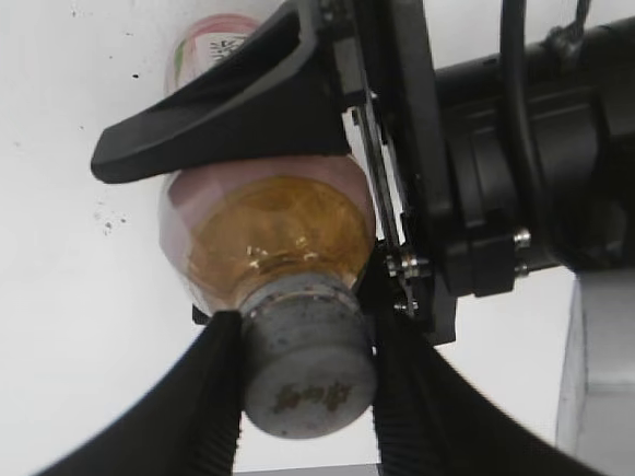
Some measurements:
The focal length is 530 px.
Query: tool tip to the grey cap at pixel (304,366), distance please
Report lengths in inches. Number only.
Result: 0.5
